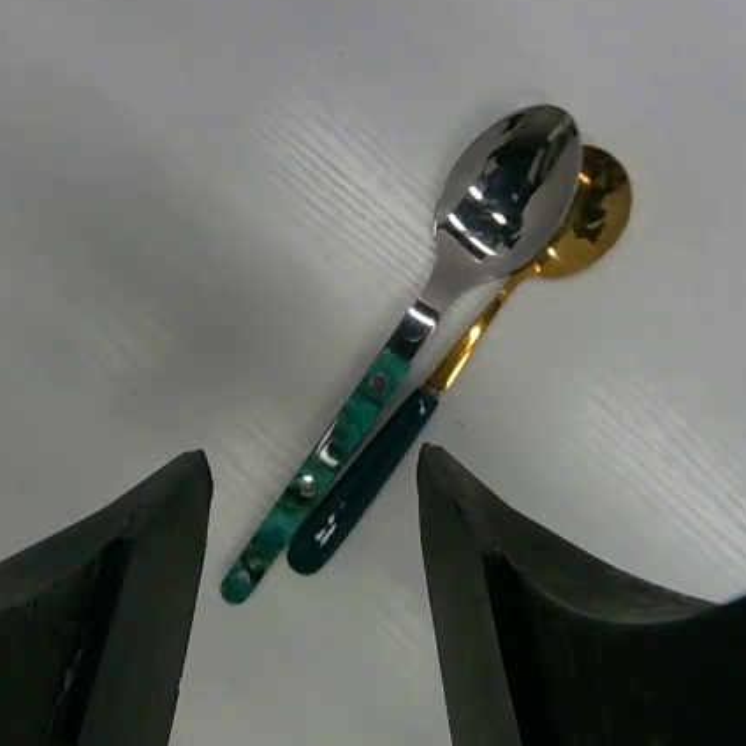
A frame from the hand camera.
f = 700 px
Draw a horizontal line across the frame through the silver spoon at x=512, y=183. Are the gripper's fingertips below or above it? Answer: The gripper's fingertips appear below the silver spoon at x=512, y=183 in the frame.
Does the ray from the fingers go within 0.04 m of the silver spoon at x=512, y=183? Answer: No.
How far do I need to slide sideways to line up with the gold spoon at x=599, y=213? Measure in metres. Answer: Maybe 0.095 m to the right.
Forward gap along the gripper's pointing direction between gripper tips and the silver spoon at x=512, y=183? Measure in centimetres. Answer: 11.3 cm from the fingertips.
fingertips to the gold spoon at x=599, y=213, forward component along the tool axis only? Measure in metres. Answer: Roughly 0.113 m ahead of the tips.
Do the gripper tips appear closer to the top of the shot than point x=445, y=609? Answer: Yes.
